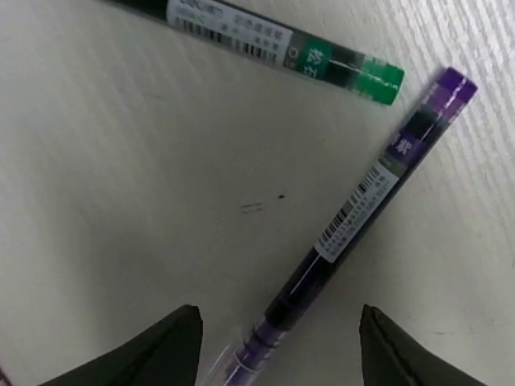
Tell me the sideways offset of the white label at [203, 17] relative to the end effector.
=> 1.8 centimetres left.
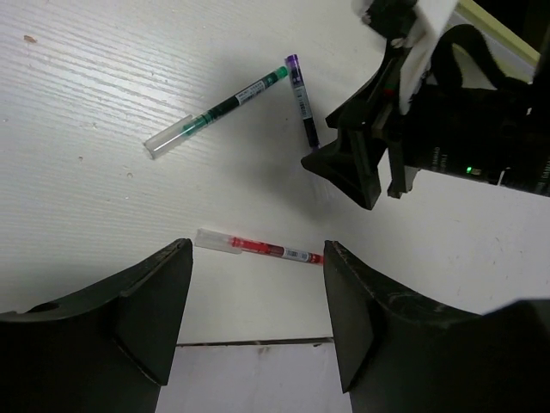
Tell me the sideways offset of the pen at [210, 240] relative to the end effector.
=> 4.4 centimetres left.
